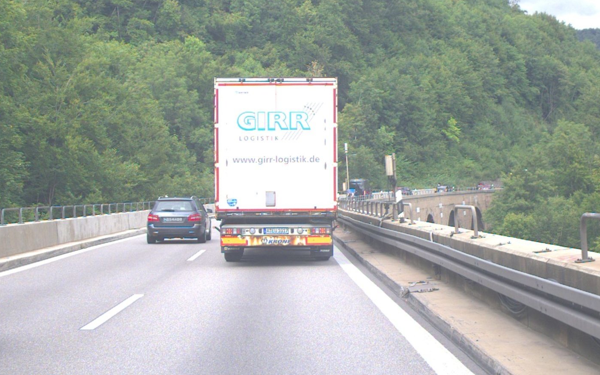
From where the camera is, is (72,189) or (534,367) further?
(72,189)

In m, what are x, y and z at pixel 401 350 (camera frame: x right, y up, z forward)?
(1.02, -1.63, 14.77)

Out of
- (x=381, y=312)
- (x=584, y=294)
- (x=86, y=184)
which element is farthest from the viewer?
(x=86, y=184)

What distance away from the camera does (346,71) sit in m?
29.5

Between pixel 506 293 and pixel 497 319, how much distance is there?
105cm

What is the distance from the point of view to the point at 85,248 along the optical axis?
40.6 metres

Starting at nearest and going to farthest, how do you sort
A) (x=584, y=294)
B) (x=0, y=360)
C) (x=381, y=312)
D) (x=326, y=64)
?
1. (x=584, y=294)
2. (x=0, y=360)
3. (x=381, y=312)
4. (x=326, y=64)

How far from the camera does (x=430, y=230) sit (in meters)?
27.1

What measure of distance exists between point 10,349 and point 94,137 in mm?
61951

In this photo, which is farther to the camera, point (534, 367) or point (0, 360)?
point (0, 360)

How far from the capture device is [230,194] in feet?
97.1

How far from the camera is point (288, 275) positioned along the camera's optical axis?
94.6 ft

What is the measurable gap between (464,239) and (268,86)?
918 cm

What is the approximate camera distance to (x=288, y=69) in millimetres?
29609

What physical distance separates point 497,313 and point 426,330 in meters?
0.86

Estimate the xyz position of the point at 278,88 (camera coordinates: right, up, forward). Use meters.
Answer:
(-0.42, 1.96, 29.38)

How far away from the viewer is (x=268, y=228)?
109 feet

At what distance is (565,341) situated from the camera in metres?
12.8

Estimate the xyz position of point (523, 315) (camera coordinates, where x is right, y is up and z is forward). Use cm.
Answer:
(229, -131, 1503)

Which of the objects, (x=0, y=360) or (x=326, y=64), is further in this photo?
(x=326, y=64)

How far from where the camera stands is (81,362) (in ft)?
45.2

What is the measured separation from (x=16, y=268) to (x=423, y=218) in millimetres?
8785

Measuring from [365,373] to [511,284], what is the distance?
282 cm
